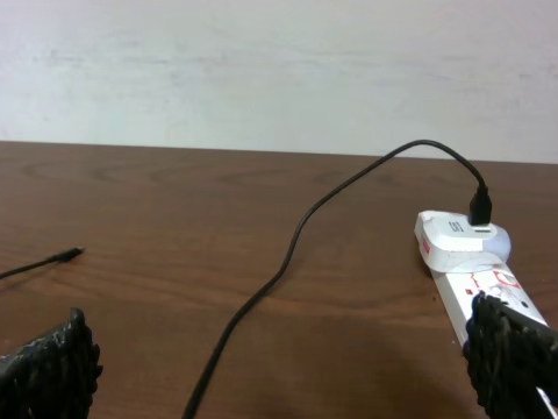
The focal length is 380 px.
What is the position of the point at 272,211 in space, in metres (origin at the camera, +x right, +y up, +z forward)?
(-0.008, -0.002, 0.466)

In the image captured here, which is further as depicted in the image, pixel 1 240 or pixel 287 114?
pixel 287 114

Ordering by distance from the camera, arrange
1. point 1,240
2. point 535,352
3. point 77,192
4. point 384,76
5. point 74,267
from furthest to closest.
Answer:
point 384,76 > point 77,192 > point 1,240 > point 74,267 > point 535,352

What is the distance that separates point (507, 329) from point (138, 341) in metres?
0.279

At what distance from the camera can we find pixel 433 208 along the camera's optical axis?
47.5 centimetres

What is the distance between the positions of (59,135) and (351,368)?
0.617m

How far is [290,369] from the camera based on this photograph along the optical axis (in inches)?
10.89

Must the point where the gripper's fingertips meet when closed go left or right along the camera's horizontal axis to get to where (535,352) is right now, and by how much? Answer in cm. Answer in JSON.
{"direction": "right", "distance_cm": 5.2}

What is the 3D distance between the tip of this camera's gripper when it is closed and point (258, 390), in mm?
192

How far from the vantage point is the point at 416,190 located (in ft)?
1.686

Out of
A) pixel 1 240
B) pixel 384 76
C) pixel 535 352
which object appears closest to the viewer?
pixel 535 352

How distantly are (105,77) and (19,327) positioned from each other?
0.417m

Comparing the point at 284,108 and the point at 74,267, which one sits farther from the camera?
the point at 284,108

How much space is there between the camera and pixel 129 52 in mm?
562

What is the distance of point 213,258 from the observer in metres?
0.386

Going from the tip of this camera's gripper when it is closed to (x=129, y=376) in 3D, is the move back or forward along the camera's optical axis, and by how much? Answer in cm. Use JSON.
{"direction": "forward", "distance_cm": 17.5}

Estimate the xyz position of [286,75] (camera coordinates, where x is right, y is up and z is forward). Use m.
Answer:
(0.011, 0.200, 0.561)

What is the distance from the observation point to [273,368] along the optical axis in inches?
10.92

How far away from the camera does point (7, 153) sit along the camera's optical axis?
61.3 centimetres

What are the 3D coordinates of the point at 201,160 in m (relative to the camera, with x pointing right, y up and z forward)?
(-0.123, 0.078, 0.596)

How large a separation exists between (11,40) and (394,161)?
62.5 centimetres

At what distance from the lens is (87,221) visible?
0.442 meters

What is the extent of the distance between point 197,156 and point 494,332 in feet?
1.841

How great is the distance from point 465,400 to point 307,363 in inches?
4.30

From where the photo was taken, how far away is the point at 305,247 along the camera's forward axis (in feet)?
1.324

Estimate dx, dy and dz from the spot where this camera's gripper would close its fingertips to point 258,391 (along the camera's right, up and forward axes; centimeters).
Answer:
(-1.2, -9.2, 16.7)

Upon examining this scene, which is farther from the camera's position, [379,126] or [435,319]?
[379,126]
